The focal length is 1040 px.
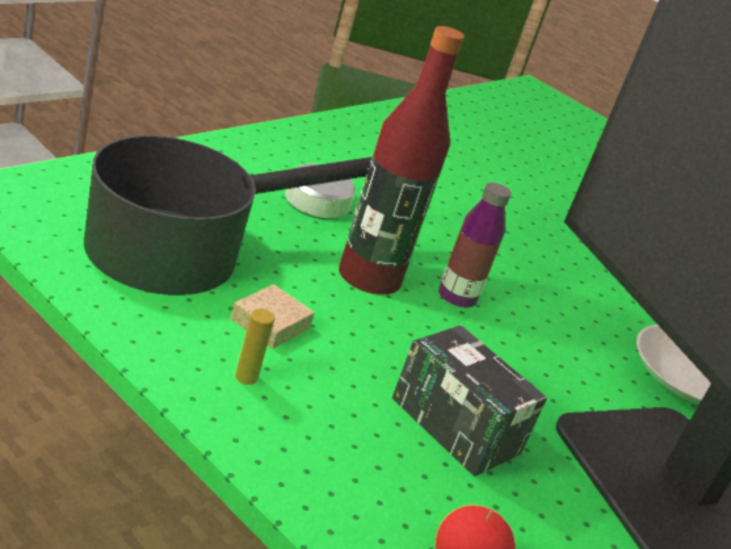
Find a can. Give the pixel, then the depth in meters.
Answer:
(323, 198), 1.261 meters

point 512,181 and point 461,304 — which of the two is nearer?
point 461,304

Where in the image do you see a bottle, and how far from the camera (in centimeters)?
[475, 247], 115.7 centimeters

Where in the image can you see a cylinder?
(255, 346)

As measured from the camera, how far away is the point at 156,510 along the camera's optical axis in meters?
1.69

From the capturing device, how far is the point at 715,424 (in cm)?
97.8

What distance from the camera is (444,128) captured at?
1.08 m

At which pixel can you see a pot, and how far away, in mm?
(183, 191), 1181 mm

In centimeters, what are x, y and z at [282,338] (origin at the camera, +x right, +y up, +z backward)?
(-8.3, -6.4, -104.2)

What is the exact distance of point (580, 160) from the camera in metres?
1.66

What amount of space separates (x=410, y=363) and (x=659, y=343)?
0.38 m

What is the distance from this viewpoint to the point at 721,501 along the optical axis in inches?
39.93

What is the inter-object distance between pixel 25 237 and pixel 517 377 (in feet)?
1.73

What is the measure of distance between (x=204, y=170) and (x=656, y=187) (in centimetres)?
48.8

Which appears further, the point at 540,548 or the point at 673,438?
the point at 673,438

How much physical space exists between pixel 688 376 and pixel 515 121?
65.7 cm

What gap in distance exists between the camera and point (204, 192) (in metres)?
1.18

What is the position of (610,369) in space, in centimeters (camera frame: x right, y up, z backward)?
(27.6, -10.7, -117.5)

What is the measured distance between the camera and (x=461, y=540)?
81.9 centimetres

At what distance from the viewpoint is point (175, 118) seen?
2.88m

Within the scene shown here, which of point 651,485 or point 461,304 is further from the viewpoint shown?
point 461,304
